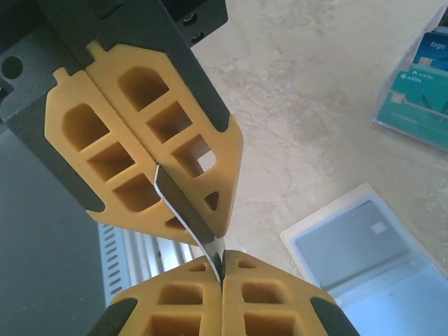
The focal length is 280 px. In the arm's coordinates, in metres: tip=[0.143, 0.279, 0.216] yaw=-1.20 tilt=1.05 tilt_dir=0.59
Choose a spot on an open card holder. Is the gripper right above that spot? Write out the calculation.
Open card holder: at (399, 300)
Where the gripper would land: (303, 307)
Gap right in the image ~ 0.079 m
Gap up in the image ~ 0.002 m
Image right, in the arm's axes = (cos(yaw), sin(yaw)) = (cos(-1.20), sin(-1.20)) = (0.362, -0.932)
Image up, in the arm's axes = (-sin(yaw), cos(yaw)) = (0.932, 0.362)
Move = gap right * image right + gap up * image up = 0.079 * (0.362, -0.932) + 0.002 * (0.932, 0.362) = (0.030, -0.073) m
Target = tip + move = (0.143, 0.279) + (0.030, -0.073) = (0.173, 0.206) m
Length of the move = sqrt(0.030**2 + (-0.073)**2) = 0.079 m
Lined up (within 0.02 m)? 0.079 >= 0.02, so no
